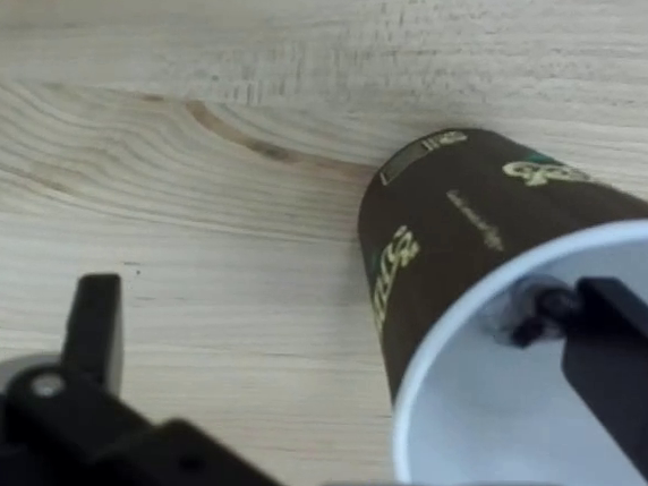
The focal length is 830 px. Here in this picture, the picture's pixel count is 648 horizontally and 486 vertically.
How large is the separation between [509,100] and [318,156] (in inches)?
2.31

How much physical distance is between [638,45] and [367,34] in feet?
0.261

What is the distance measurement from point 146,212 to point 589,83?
0.455 ft

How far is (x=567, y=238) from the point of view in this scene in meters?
0.158

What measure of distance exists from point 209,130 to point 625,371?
141 millimetres

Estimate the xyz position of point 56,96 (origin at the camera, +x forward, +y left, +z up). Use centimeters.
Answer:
(23.7, 7.9, 4.4)

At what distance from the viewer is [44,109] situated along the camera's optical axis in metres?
0.238

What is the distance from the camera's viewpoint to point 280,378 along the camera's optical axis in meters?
0.289

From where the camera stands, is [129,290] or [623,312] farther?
[129,290]

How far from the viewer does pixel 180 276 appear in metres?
0.268

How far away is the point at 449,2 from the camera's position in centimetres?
24.5

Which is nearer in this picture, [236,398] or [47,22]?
[47,22]

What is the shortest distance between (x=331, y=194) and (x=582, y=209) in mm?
104

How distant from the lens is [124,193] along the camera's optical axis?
0.253 metres

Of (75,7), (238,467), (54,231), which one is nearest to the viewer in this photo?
(238,467)

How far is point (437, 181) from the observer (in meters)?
0.219

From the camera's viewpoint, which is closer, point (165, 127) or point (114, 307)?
point (114, 307)

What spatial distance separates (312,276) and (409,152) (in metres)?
0.052

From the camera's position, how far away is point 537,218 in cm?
17.3

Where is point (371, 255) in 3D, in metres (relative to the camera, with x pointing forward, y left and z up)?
(0.232, -0.012, -0.003)

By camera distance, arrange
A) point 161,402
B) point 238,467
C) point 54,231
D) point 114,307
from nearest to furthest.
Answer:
point 238,467 → point 114,307 → point 54,231 → point 161,402

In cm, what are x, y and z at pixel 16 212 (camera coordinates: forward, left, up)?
(24.9, 9.6, 1.0)

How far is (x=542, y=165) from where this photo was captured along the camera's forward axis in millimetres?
210
